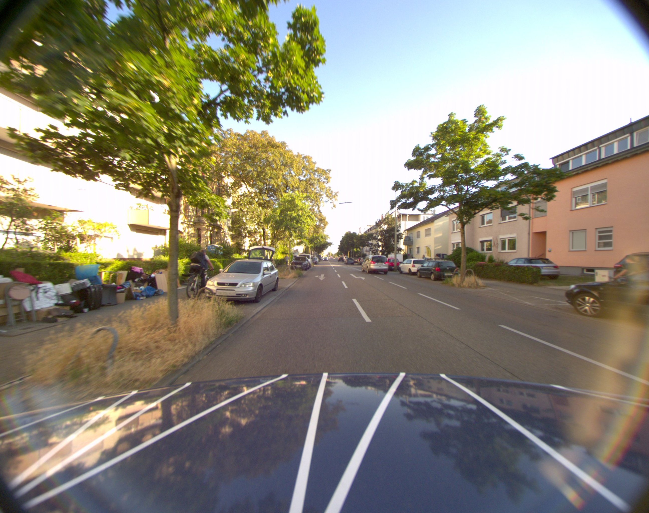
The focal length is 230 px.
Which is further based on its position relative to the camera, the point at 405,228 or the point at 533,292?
the point at 405,228

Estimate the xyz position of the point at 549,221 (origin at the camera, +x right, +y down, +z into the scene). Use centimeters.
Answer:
(1850, -306, 1881)

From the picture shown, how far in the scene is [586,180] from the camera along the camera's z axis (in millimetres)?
16212

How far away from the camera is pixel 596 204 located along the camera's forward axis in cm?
1604

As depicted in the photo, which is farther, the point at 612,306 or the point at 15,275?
the point at 612,306

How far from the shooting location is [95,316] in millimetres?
5952

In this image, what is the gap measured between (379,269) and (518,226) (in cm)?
1489

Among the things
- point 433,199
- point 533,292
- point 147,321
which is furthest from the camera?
point 433,199

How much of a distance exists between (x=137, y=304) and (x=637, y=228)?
1007 inches

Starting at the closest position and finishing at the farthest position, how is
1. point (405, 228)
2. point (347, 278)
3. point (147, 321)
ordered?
point (147, 321)
point (347, 278)
point (405, 228)

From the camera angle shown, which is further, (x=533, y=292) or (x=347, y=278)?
(x=347, y=278)

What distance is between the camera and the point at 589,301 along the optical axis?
20.2 ft

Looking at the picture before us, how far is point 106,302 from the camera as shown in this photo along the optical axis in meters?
6.47

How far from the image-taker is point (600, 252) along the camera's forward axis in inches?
604

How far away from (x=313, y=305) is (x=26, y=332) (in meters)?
6.58

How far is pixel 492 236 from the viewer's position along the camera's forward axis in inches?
1002

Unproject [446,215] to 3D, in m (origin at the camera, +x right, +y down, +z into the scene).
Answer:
(17.94, -6.46, 33.84)

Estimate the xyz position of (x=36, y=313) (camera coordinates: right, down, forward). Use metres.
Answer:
(-6.39, 1.19, 5.03)

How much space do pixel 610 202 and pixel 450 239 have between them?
17.6 metres

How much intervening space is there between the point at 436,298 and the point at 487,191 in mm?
5090

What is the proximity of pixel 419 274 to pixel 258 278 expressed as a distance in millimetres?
13621

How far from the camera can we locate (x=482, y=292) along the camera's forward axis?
10742 mm

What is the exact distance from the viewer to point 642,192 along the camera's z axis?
43.6 ft
